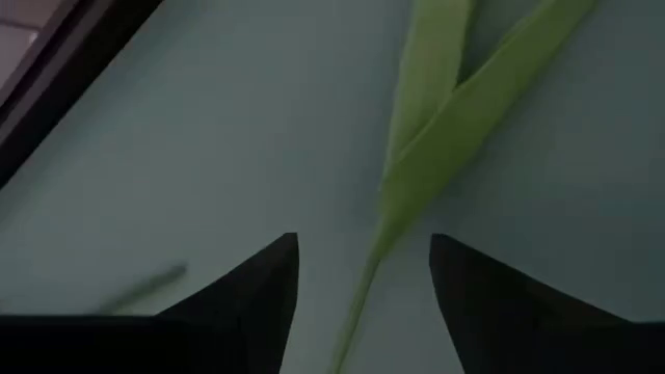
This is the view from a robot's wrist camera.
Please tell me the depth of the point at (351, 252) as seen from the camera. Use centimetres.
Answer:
About 12.9 centimetres.
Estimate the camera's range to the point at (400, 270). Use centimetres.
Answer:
Close to 12.4 centimetres.
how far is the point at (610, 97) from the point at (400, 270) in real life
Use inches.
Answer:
It comes to 3.3 inches.
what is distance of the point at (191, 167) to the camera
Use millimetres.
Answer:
About 151 millimetres.
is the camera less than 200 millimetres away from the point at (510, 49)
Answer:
yes
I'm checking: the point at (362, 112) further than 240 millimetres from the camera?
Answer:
no
